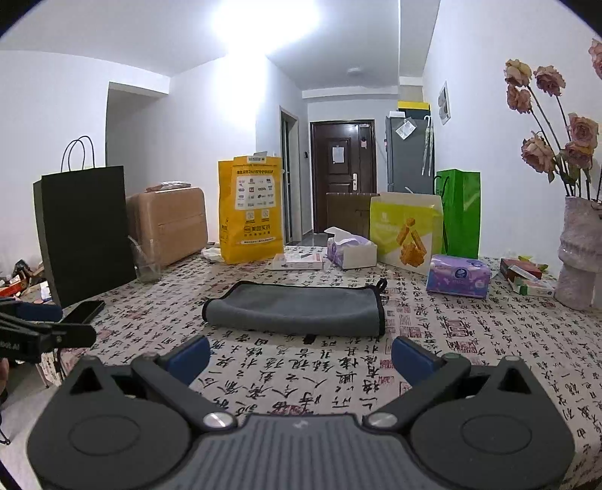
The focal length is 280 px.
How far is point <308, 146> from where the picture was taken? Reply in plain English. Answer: It's about 15.5ft away.
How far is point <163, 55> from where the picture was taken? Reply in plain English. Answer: It's about 7.4ft away.
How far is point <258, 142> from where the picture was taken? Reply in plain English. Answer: It's about 9.7ft away.
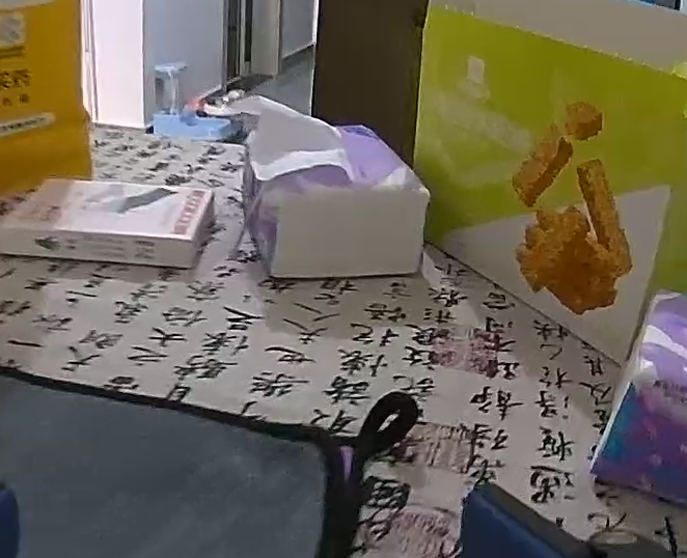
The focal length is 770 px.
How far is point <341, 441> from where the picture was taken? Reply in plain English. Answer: It's about 1.1ft away.
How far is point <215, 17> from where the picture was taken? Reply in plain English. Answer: It's about 11.1ft away.
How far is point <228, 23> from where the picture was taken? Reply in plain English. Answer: It's about 11.6ft away.
